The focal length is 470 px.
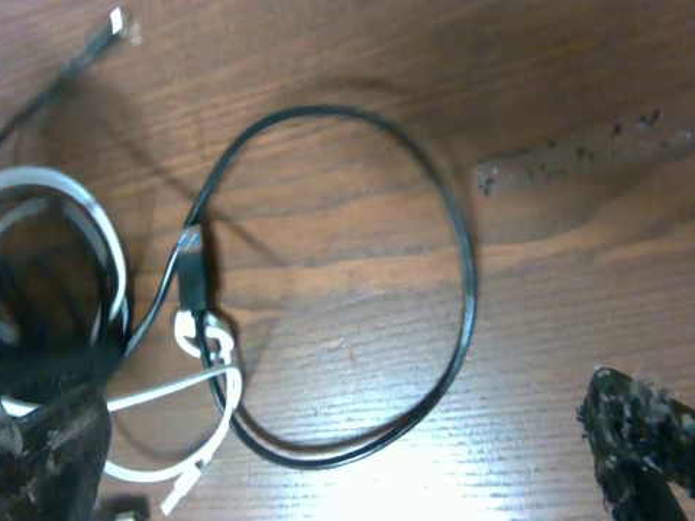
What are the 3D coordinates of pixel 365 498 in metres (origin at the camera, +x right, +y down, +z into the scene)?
(0.008, 0.110, 0.217)

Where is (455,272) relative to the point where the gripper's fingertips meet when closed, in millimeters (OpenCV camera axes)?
(49, -29, 110)

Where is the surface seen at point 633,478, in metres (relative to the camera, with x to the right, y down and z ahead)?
(0.049, 0.037, 0.081)

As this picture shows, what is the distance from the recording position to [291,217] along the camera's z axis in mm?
224

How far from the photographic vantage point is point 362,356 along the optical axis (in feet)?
0.711

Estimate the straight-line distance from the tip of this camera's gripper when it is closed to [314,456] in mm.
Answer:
142

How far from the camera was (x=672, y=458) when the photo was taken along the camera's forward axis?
6.8cm

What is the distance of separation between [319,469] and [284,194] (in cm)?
13.2

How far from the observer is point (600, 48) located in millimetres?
189

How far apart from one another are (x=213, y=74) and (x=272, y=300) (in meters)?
0.118

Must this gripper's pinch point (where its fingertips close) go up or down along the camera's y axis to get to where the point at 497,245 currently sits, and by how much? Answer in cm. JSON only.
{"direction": "up", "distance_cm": 4.1}

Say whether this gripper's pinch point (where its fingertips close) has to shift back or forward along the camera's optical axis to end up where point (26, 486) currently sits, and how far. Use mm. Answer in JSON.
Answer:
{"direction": "back", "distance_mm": 26}

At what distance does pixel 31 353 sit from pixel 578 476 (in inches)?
9.65

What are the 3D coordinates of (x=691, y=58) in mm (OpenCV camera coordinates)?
(132, -77, 182)

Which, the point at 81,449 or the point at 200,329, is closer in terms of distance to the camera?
the point at 81,449

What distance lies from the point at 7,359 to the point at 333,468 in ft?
0.509

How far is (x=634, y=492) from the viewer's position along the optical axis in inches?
3.22

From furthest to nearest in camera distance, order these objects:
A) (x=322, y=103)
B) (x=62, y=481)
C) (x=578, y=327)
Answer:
(x=322, y=103), (x=578, y=327), (x=62, y=481)

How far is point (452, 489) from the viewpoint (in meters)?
0.207

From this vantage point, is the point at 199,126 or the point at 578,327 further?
the point at 199,126

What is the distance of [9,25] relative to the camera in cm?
26.8

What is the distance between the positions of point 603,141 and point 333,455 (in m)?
0.180

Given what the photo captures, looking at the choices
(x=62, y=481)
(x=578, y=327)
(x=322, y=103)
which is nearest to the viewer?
(x=62, y=481)

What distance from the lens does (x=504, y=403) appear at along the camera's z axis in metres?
0.201

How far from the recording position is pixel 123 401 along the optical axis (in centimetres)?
24.1
